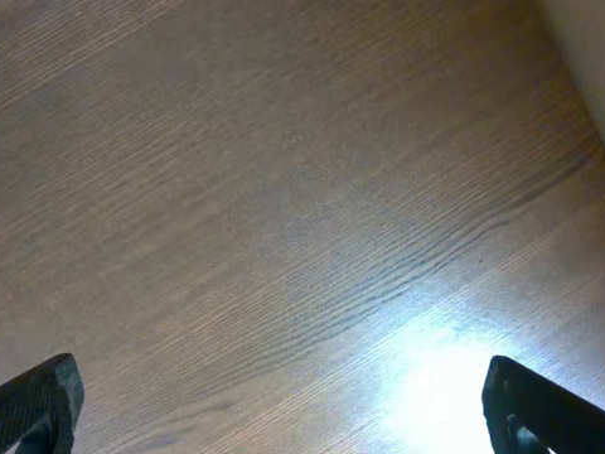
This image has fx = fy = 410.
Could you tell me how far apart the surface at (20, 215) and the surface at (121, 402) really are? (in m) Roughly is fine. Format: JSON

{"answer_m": 0.16}

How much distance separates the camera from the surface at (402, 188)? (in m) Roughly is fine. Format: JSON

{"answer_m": 0.33}

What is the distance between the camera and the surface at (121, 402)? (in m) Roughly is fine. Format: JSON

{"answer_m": 0.30}

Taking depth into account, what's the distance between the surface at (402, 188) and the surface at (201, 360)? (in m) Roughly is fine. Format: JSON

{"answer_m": 0.20}

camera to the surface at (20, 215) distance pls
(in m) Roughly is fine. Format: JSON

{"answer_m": 0.28}

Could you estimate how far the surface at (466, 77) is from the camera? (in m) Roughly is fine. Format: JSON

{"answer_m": 0.33}

